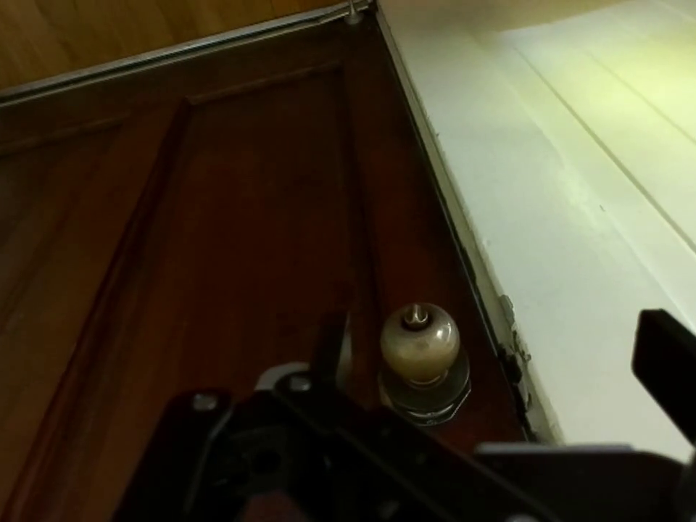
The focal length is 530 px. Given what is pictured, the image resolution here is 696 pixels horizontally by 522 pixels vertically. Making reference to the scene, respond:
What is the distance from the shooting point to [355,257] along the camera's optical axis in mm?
549

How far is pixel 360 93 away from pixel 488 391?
1.947 ft

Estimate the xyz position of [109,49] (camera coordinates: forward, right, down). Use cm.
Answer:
(116.3, -49.5, -44.1)

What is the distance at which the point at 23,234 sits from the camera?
2.411ft

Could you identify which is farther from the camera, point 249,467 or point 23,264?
point 23,264

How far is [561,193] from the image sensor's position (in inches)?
18.59

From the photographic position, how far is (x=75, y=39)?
3.757 feet

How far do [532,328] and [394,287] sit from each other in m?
0.155

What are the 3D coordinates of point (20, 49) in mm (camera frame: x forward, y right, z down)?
(1147, -660, -429)

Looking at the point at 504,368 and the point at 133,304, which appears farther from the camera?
the point at 133,304

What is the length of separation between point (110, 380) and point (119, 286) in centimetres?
13.5

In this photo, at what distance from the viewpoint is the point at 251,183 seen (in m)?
0.719

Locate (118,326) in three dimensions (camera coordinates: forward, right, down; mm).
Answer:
(558, -229, 66)

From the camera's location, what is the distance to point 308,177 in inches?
27.33

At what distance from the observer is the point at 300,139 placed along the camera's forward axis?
0.782 metres

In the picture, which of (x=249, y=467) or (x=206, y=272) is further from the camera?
(x=206, y=272)

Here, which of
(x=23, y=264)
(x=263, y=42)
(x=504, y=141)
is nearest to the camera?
(x=504, y=141)

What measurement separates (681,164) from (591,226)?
5.72 inches

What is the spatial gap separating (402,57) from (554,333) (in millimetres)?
597

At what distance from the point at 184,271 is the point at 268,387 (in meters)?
0.505

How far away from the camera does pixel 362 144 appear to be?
0.714 metres

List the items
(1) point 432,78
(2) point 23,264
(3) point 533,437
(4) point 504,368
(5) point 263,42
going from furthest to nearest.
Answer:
1. (5) point 263,42
2. (1) point 432,78
3. (2) point 23,264
4. (4) point 504,368
5. (3) point 533,437

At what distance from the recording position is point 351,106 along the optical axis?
810 millimetres
